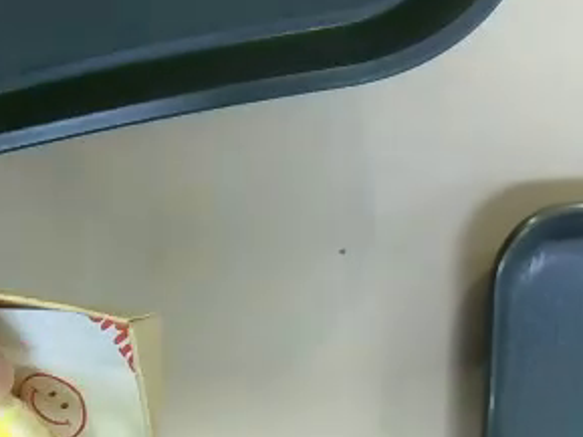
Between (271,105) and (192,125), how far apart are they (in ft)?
0.103

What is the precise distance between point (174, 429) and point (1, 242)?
110 millimetres

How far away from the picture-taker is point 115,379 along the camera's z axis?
144 mm

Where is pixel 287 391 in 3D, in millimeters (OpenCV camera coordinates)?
(-1, 73, 306)

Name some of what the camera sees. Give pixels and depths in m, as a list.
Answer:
- shallow paper-lined cardboard box (87, 359): 0.143 m

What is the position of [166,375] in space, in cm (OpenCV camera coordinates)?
(-5.3, 6.7, 30.3)

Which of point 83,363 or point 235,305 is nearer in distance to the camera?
point 83,363

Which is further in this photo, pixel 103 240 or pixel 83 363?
pixel 103 240

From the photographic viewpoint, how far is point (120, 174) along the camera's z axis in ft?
0.927

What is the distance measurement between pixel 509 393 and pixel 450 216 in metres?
0.084

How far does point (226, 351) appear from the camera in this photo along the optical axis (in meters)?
0.301

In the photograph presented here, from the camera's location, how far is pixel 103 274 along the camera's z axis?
0.290 metres

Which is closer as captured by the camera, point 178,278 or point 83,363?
point 83,363

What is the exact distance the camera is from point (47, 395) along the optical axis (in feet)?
0.475

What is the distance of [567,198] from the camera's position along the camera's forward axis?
29.9 cm

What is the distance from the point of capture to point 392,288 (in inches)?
11.85

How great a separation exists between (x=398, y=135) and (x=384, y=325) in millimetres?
78

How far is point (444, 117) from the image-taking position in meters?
0.289
